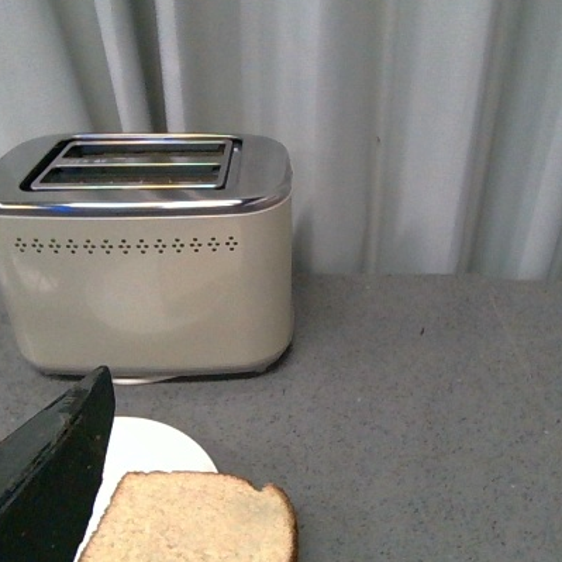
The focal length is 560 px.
[request] What left-right and up-down translation of the end effector aligns it with the bread, leaving depth alone? Roughly is fine.
[reply] Left 6 cm, down 26 cm.
[request] What left-right and up-down translation of the end effector aligns it with the plate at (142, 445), leaving depth alone? Roughly is fine.
[reply] Left 12 cm, down 27 cm.
[request] How deep is the plate relative to the fingertips, in the gripper's pointing direction? Roughly is fine.
[reply] 22 cm.
[request] How much approach distance remains between the fingertips and the bread? Roughly is fine.
[reply] 14 cm.
